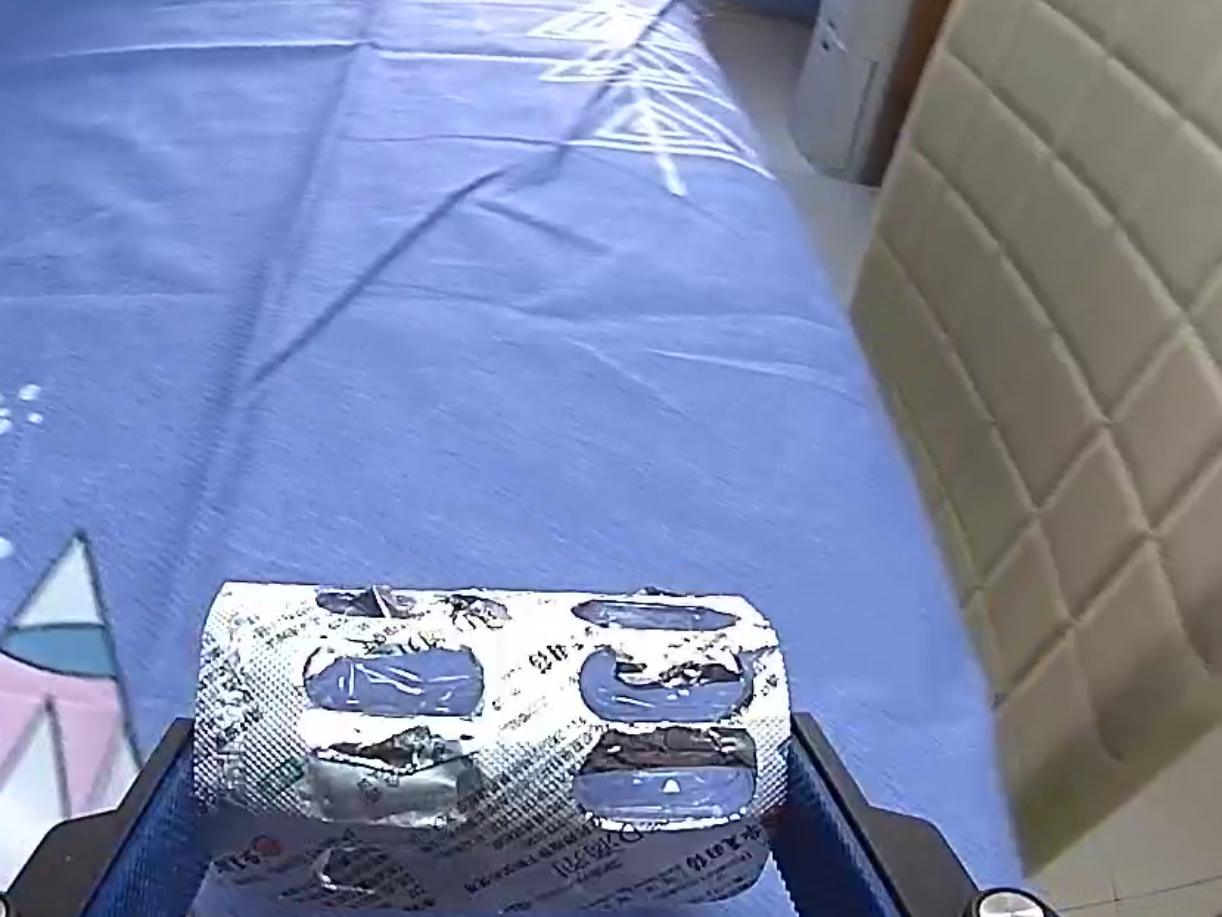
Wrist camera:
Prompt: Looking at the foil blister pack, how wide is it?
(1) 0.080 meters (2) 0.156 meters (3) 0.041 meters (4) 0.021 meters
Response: (3)

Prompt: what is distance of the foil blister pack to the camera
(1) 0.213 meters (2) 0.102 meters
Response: (2)

